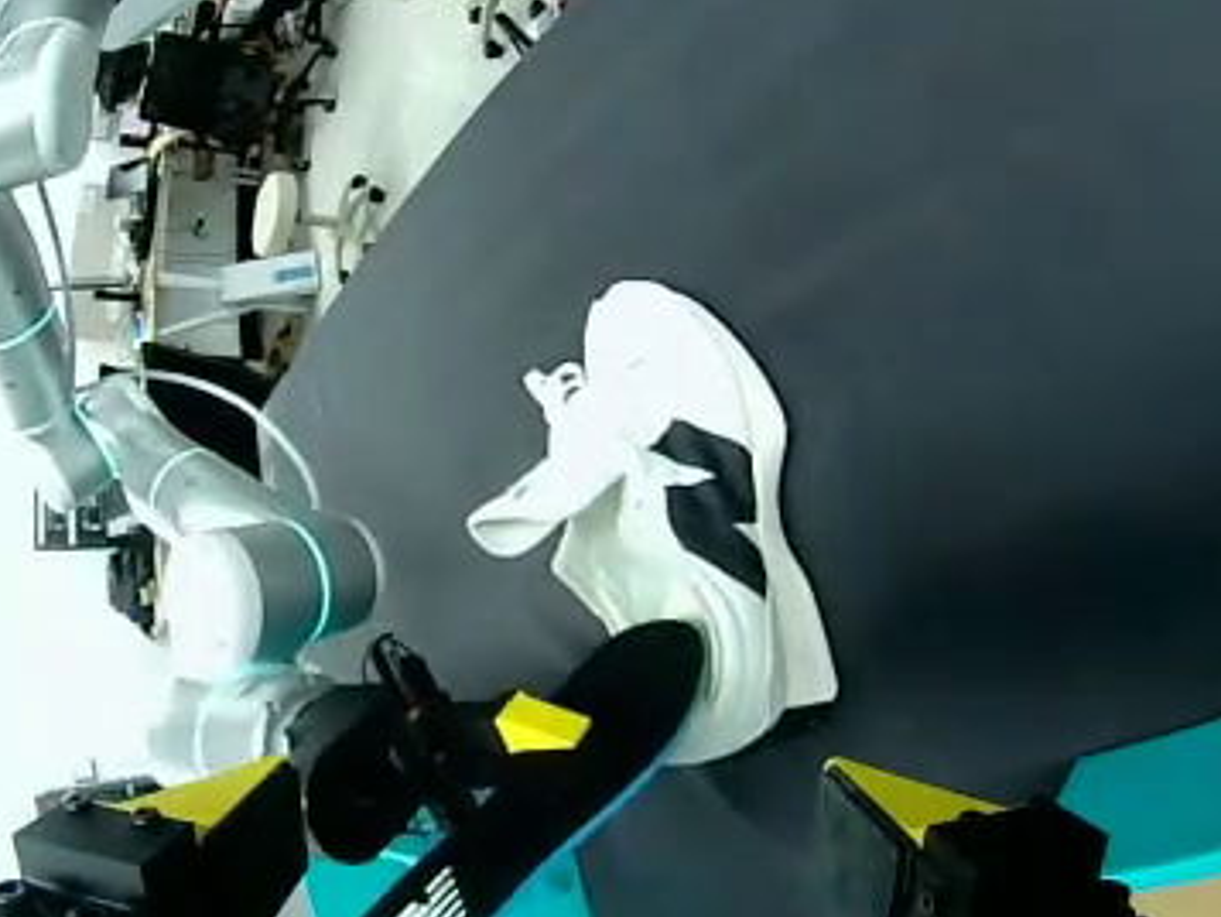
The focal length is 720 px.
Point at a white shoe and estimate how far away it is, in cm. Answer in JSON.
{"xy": [654, 480], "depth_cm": 36.5}
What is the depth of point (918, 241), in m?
0.33
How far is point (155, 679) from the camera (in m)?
2.70
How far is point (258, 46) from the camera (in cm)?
302.2
